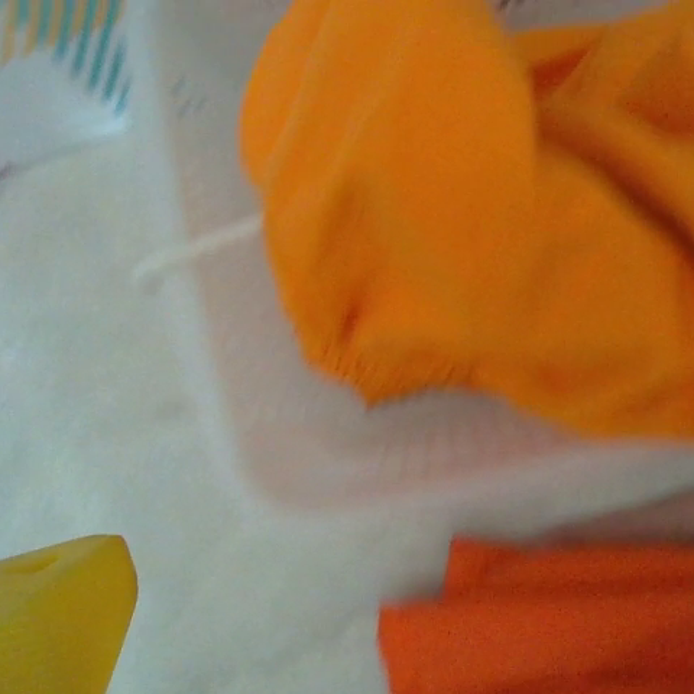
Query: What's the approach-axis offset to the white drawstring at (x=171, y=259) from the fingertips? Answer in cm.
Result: ~15.4 centimeters.
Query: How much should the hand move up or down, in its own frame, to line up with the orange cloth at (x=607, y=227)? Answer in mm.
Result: Up: 37 millimeters.
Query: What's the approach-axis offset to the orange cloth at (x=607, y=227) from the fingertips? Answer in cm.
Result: ~7.2 centimeters.
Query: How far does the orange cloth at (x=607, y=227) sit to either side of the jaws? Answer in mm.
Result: Right: 48 millimeters.
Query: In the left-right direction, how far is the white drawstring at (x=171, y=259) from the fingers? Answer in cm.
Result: Left: 9.8 centimeters.
